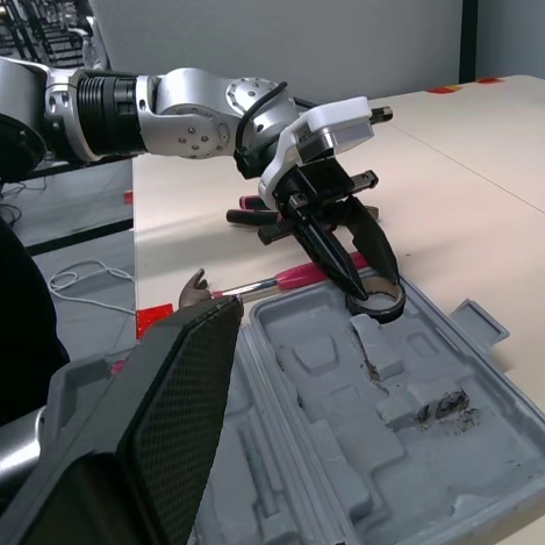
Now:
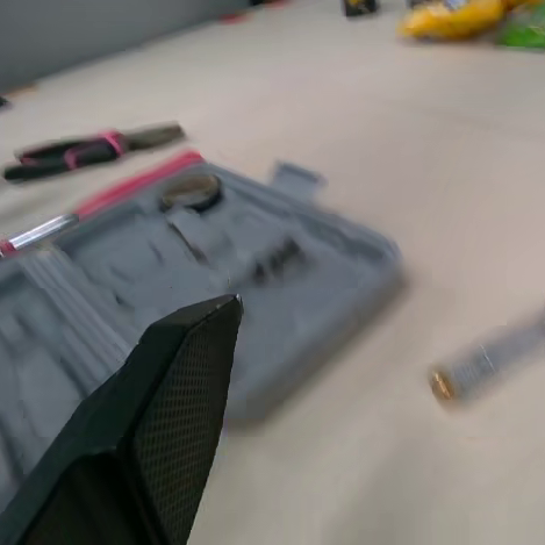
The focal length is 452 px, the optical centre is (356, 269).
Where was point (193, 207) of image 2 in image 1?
[377, 317]
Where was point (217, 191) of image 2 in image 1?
[401, 304]
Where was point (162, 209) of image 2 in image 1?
[347, 306]
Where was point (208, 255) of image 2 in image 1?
[382, 375]
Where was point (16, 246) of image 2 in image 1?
[226, 298]
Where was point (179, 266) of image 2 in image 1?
[353, 377]
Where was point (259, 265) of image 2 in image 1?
[427, 406]
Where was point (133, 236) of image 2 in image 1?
[319, 325]
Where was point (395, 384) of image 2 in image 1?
out of view
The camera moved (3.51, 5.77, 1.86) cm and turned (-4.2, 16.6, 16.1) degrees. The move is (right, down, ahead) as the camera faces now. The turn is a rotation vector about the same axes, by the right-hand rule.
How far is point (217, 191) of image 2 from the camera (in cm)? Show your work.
Same point in image 1: (401, 304)
Lens distortion: small
Without the rotation = (401, 304) rotated by (4.2, -16.6, -16.1) degrees = (274, 276)
Shift in y = 276 - 191 = 85 px
Pixels from centre = 276 - 269 = 7 px
Depth = (focal length · move down - pixels from centre · move ahead) / shift = (452 · 5.77 - 7 · 1.86) / 85 = (2608.04 - 13.02) / 85 = 2595.02 / 85 = 30.5 cm
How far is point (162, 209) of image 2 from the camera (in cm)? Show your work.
Same point in image 1: (347, 306)
Lens distortion: small
Without the rotation = (347, 306) rotated by (4.2, -16.6, -16.1) degrees = (220, 294)
Shift in y = 294 - 209 = 85 px
Pixels from centre = 294 - 269 = 25 px
Depth = (focal length · move down - pixels from centre · move ahead) / shift = (452 · 5.77 - 25 · 1.86) / 85 = (2608.04 - 46.5) / 85 = 2561.54 / 85 = 30.1 cm
